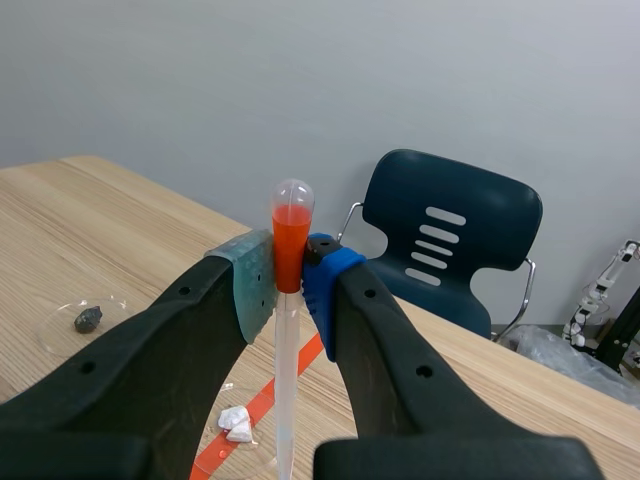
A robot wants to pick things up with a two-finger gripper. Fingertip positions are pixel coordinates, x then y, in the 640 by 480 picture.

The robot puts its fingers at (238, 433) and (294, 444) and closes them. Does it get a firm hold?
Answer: No

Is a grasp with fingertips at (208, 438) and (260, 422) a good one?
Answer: Yes

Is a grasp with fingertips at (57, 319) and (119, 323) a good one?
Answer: Yes

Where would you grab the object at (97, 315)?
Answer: [[70, 322], [103, 325]]

